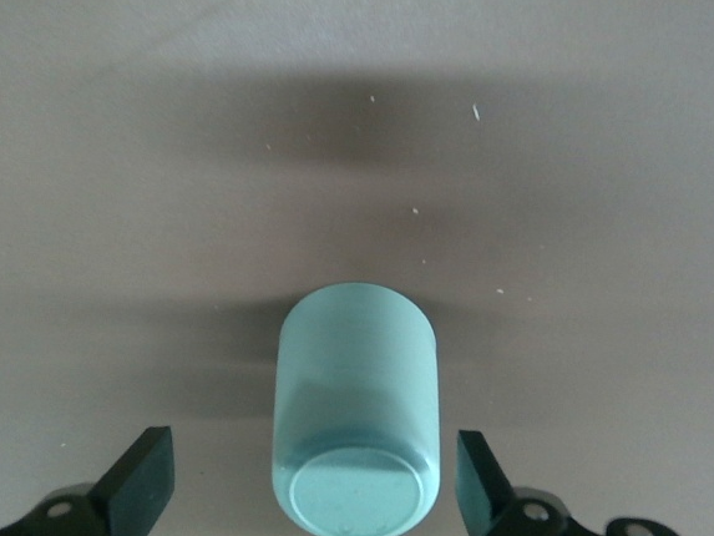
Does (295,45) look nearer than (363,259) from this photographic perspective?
Yes

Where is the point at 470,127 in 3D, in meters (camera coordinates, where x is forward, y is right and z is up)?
(0.187, 0.044, 0.054)

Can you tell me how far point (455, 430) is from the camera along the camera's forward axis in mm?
251

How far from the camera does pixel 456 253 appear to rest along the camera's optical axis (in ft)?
0.688

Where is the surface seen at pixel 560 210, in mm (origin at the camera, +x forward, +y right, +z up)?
(201, 85, 24)

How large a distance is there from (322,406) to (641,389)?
0.175 meters

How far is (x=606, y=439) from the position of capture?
0.253 m

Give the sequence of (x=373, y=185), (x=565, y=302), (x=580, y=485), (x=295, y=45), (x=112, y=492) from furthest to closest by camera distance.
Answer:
1. (x=580, y=485)
2. (x=565, y=302)
3. (x=373, y=185)
4. (x=295, y=45)
5. (x=112, y=492)

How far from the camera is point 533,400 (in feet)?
0.797

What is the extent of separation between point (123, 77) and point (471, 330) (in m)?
0.180

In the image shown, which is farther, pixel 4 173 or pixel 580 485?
pixel 580 485

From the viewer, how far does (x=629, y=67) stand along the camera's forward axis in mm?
178

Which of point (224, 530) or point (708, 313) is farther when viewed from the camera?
point (224, 530)

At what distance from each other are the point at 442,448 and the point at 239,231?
156 mm

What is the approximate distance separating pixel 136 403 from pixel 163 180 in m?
0.120

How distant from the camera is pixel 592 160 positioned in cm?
19.2

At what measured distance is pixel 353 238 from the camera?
0.207 metres

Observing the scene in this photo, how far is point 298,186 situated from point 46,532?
0.138 meters

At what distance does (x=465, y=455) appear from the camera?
135mm

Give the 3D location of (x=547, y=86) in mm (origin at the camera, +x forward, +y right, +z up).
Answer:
(181, 72, 68)

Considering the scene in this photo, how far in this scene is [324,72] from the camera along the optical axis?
0.587ft

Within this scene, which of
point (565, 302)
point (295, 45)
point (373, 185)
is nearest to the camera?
point (295, 45)

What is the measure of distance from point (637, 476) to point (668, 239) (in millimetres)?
141
